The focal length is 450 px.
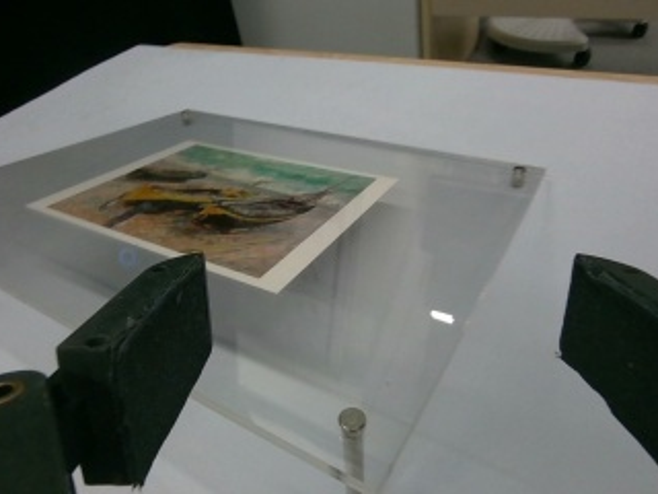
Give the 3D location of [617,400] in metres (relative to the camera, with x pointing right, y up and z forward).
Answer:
(0.050, -0.026, 0.075)

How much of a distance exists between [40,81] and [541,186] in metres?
1.179

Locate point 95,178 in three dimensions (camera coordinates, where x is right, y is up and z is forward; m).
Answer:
(-0.150, 0.044, 0.293)

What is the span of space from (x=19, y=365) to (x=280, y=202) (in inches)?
6.59

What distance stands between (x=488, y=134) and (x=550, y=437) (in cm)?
23.1

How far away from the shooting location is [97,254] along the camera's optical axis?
22.1cm

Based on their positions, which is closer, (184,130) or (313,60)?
(184,130)

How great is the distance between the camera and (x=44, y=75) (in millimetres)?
1069

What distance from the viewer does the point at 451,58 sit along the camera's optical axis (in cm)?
161.5

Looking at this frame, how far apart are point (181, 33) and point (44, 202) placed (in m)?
1.256

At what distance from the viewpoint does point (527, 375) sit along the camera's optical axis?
0.195 meters

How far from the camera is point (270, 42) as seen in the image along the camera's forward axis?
1.535 meters

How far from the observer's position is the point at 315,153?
32.5 centimetres

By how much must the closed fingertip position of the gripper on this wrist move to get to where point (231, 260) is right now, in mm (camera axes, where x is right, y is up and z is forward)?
(-57, 0, 93)

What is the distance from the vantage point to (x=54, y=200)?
0.877ft

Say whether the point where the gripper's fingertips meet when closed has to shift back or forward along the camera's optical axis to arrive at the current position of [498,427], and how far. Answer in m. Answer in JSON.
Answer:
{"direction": "forward", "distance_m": 0.069}

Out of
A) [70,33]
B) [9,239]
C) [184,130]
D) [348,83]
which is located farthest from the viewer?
[70,33]

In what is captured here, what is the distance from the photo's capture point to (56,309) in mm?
196

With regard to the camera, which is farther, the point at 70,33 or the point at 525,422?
the point at 70,33

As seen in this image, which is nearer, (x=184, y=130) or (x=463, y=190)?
(x=463, y=190)

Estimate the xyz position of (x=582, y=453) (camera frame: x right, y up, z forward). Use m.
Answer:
(0.098, -0.080, 0.168)

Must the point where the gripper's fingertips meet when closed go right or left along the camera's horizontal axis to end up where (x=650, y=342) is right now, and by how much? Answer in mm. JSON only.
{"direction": "right", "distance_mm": 36}

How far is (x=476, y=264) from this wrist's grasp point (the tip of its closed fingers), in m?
0.136

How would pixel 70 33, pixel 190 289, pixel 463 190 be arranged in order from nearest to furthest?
pixel 190 289 < pixel 463 190 < pixel 70 33

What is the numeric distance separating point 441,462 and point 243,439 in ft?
0.277

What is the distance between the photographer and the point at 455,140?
1.105 feet

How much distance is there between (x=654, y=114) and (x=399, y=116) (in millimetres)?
191
